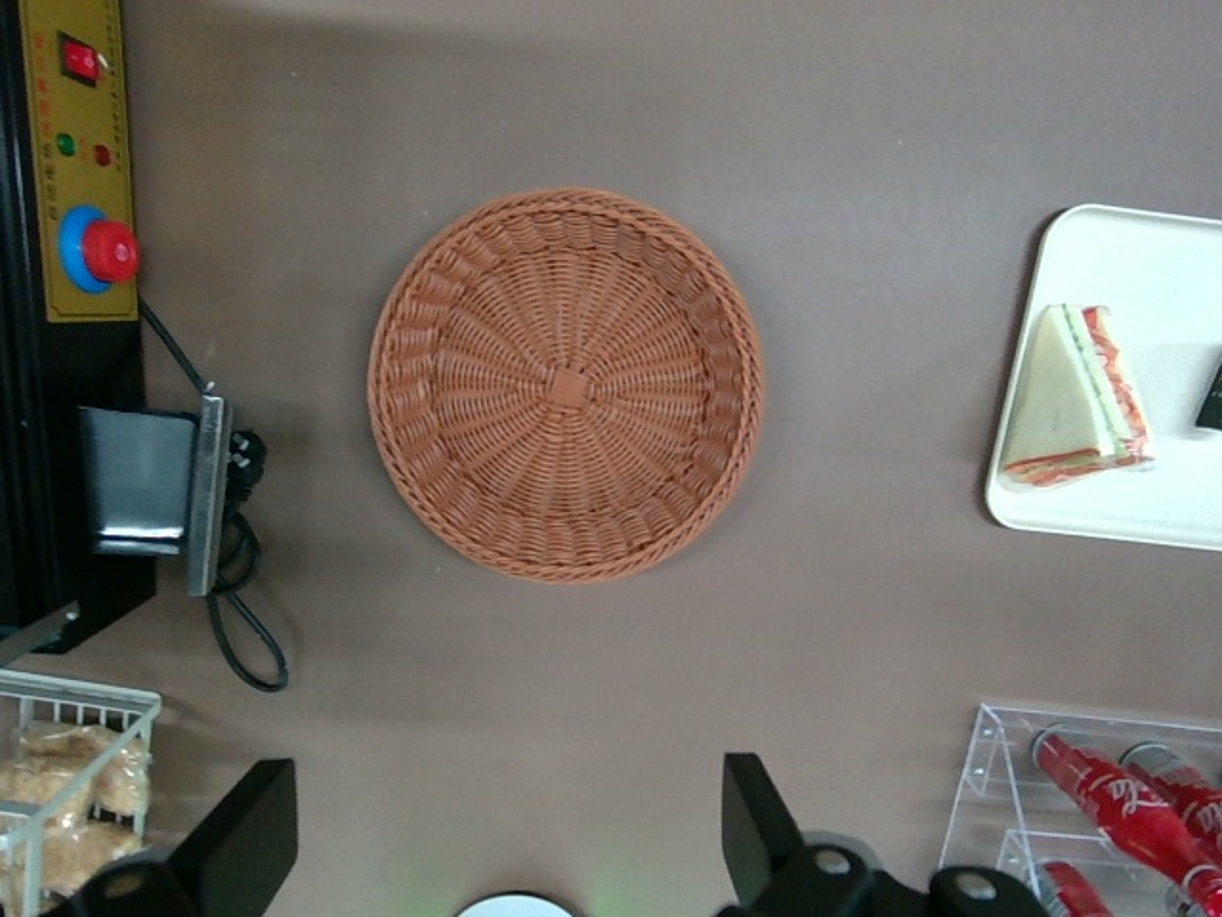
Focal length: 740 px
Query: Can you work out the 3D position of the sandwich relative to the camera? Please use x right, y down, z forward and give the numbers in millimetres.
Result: (337, -31, 536)
